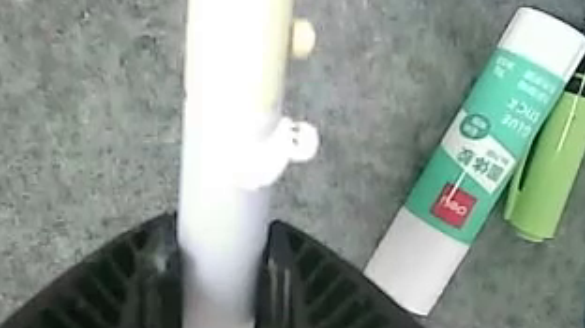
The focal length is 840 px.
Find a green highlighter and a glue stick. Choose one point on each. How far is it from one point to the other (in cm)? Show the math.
Green highlighter: at (539, 192), depth ~ 22.3 cm
Glue stick: at (422, 248), depth ~ 21.2 cm
Difference in the image plane ~ 3.5 cm
Depth difference = 22.3 - 21.2 = 1.1 cm
Straight-line distance = sqrt(difference in the image plane**2 + depth difference**2) = sqrt(3.5**2 + 1.1**2) = 3.7 cm
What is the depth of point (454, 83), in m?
0.224
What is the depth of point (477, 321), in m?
0.236
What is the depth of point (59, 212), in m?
0.218
